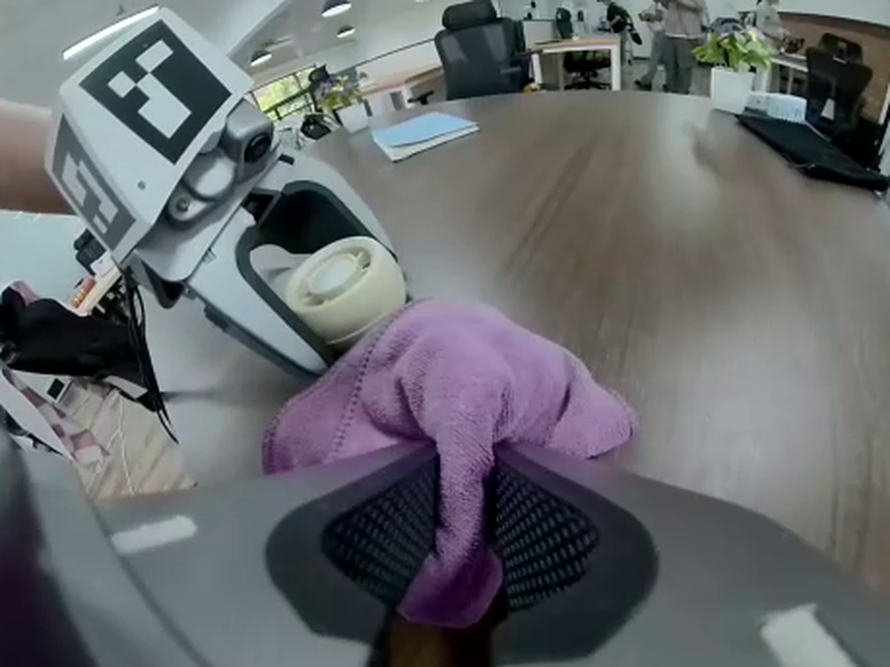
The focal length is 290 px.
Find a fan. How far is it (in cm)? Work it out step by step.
Location: (336, 289)
Endpoints: (302, 319), (392, 254)
Size in the image = sqrt((392 - 302)**2 + (319 - 254)**2) = 111 px
Real size ~ 6.2 cm
Depth = focal length * real size / size in the image = 290 * 6.2 / 111 = 16.2 cm
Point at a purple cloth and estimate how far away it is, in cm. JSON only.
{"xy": [452, 390], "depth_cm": 10.3}
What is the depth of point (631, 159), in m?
0.274
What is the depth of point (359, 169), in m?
0.434
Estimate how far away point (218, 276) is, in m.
0.115
